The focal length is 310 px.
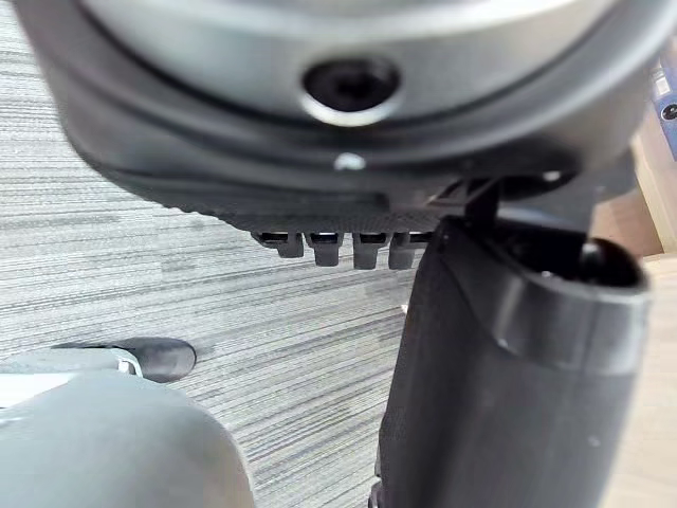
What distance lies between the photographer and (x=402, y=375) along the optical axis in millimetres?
68

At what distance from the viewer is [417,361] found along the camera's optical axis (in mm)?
61

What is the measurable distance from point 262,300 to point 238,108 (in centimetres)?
58.6

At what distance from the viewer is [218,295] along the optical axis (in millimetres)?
569

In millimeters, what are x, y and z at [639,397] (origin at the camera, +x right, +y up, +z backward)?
(432, -185, -471)

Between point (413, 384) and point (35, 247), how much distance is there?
2.039 feet

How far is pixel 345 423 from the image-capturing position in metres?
0.641

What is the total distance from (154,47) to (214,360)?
1.907 feet

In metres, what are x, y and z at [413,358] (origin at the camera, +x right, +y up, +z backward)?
(0.012, -0.017, -0.063)

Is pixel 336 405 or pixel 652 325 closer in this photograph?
pixel 652 325

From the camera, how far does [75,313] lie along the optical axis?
0.472 meters

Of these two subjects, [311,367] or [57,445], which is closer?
[57,445]

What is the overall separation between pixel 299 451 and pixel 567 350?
0.647 metres

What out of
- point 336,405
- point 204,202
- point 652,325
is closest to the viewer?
point 204,202

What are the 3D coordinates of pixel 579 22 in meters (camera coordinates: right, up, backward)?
(0.027, 0.029, -0.036)

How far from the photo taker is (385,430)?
7.5 cm

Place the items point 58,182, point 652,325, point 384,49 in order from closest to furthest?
point 384,49
point 652,325
point 58,182

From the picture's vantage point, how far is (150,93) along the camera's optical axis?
0.042 metres

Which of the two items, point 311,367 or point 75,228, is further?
point 311,367

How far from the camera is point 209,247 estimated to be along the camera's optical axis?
0.575 m

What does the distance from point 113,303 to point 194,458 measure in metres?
0.450

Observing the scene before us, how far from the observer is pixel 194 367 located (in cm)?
53.5

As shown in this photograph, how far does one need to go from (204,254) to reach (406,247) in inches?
20.84
